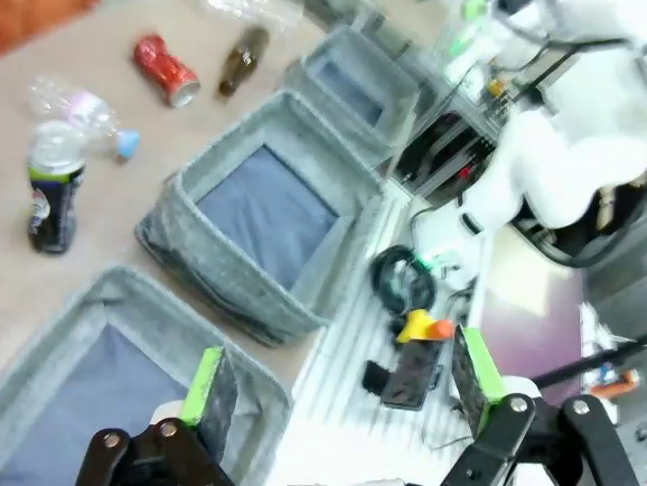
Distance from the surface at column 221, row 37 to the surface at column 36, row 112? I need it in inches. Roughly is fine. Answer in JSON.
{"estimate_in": 15}

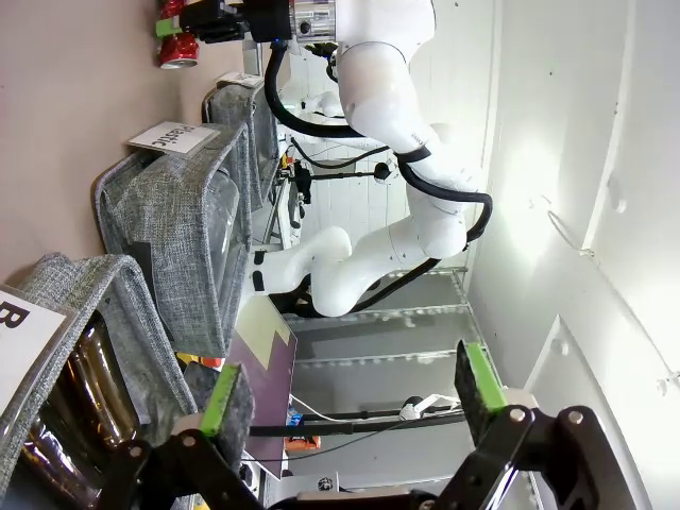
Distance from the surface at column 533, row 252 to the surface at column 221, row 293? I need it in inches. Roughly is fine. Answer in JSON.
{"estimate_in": 103}

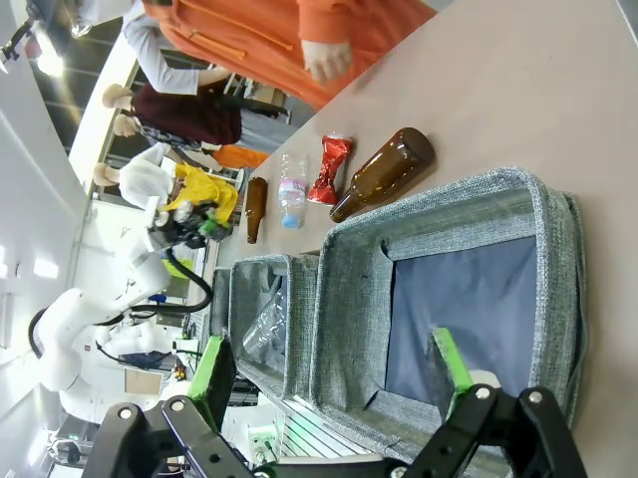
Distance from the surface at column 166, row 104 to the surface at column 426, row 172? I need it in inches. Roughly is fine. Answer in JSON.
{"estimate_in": 77}

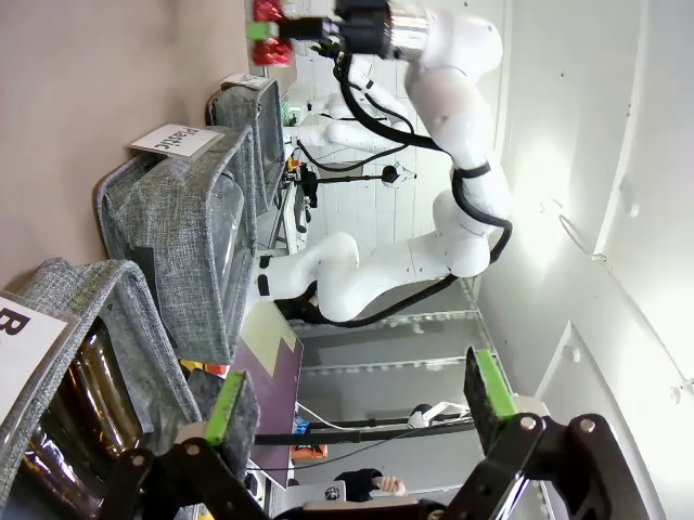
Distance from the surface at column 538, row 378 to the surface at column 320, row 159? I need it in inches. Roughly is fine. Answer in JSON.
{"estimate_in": 90}

